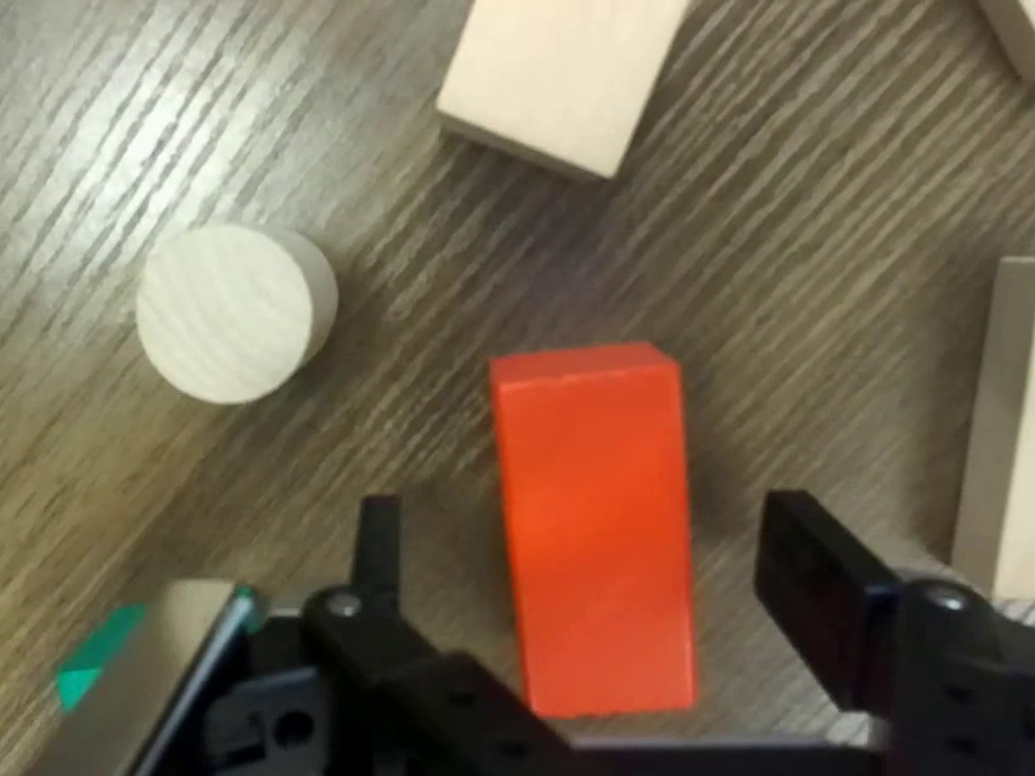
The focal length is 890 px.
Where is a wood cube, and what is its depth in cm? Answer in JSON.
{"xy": [561, 78], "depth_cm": 13.1}
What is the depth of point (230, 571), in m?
0.184
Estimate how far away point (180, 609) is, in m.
0.113
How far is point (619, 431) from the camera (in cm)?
13.9
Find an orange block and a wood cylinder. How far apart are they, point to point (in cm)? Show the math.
Orange block: pixel (598, 535), depth ≈ 14.2 cm
Wood cylinder: pixel (226, 315), depth ≈ 13.9 cm
Offset in the image plane ≈ 6.8 cm
Depth offset = 14.2 - 13.9 = 0.3 cm
Distance = sqrt(offset in the image plane^2 + depth offset^2) = sqrt(6.8^2 + 0.3^2) = 6.8 cm
